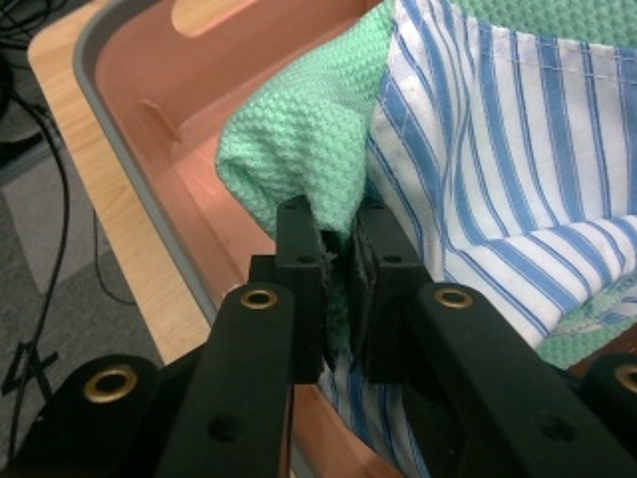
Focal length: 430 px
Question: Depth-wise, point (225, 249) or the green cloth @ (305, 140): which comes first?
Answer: green cloth @ (305, 140)

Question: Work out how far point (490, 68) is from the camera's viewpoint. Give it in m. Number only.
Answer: 0.110

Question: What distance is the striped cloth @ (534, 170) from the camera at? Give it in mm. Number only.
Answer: 114

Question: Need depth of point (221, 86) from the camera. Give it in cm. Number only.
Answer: 27.5

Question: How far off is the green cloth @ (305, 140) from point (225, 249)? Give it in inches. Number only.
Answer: 6.2

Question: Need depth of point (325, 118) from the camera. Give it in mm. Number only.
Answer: 96

